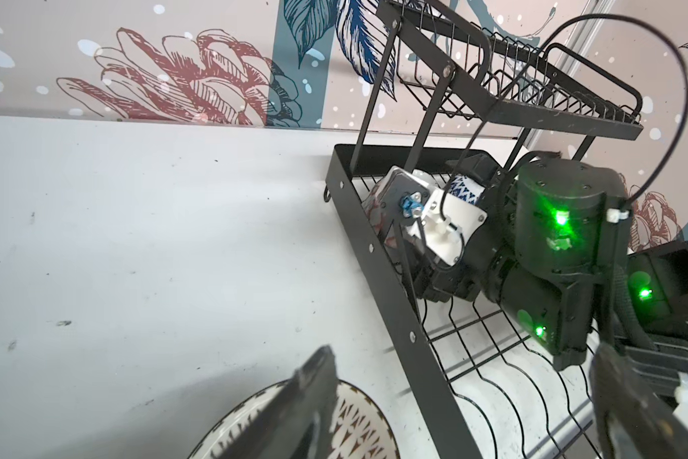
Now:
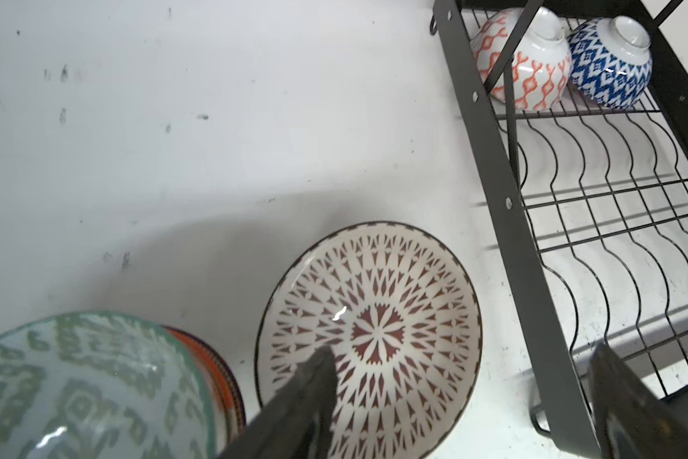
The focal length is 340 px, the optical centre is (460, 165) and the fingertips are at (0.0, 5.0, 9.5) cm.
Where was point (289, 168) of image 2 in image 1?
[174, 358]
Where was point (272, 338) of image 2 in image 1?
out of view
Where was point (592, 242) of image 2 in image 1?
[494, 359]
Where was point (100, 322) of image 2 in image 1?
out of view
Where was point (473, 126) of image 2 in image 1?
[372, 275]
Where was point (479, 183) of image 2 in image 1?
[384, 328]
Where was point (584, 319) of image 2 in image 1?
[503, 443]
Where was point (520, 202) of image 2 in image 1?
[423, 336]
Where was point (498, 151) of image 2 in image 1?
[397, 292]
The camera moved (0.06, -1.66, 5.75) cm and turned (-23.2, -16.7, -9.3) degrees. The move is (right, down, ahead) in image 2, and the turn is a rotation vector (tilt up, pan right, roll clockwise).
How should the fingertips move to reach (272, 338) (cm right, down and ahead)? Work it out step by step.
In image 1: out of view, so can't triangulate
Estimated depth ≈ 17.3 cm
Right of the camera ≈ -9.6 cm
Down from the camera ≈ 8.3 cm
From the fingertips = (right, down, depth) - fingertips = (-9.6, 8.3, 17.3) - (0.0, 5.0, 9.5) = (-9.6, 3.3, 7.8) cm
Would closing now pinch that exact spot? no
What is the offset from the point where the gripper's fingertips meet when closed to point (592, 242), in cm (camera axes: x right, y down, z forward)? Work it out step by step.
In image 1: (494, 359)
Lens distortion: small, but non-square pixels can throw off triangulation
Estimated depth ≈ 31.6 cm
Right of the camera ≈ 12.2 cm
Down from the camera ≈ 6.7 cm
From the fingertips = (right, down, depth) - fingertips = (12.2, 6.7, 31.6) - (0.0, 5.0, 9.5) = (12.2, 1.7, 22.1) cm
Would closing now pinch that exact spot? no
